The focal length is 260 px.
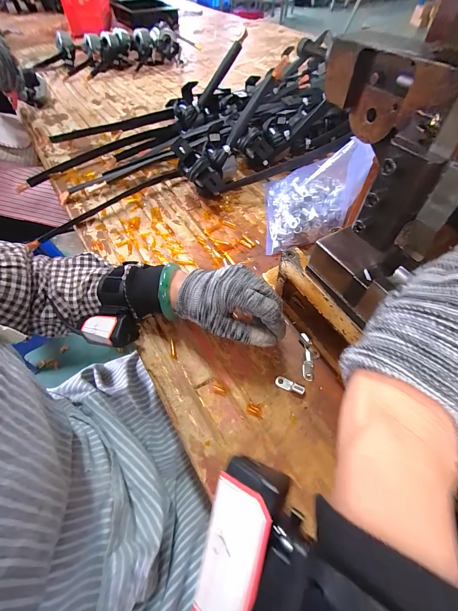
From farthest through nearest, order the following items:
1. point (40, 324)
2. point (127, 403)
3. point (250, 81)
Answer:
point (250, 81), point (127, 403), point (40, 324)

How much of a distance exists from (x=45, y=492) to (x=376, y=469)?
237 millimetres

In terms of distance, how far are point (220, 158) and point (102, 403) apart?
445 mm

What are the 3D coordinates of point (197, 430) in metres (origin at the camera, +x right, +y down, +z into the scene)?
(-0.033, 0.127, 0.266)

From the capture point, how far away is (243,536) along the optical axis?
104mm

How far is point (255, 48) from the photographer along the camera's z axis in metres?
1.055

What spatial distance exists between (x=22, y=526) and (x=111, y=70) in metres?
1.225

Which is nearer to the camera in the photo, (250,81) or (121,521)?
(121,521)

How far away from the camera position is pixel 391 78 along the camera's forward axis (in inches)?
6.56

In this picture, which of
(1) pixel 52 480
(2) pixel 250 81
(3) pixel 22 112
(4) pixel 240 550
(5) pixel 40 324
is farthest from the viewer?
(3) pixel 22 112

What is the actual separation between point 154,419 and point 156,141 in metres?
0.556

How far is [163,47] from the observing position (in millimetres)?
944

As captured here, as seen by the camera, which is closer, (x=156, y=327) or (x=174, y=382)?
(x=174, y=382)

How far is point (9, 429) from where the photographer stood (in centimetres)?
17.3

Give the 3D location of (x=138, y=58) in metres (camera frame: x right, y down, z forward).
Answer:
(-0.343, -0.930, 0.978)

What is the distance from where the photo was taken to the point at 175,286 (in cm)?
28.5

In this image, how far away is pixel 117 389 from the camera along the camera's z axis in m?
0.389

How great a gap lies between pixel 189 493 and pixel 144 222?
453mm

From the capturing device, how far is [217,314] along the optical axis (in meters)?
0.254

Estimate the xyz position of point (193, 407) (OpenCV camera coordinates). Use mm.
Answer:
(-39, 109, 279)

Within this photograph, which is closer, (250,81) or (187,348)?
(187,348)

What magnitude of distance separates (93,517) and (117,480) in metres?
0.040

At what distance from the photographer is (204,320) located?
0.264m
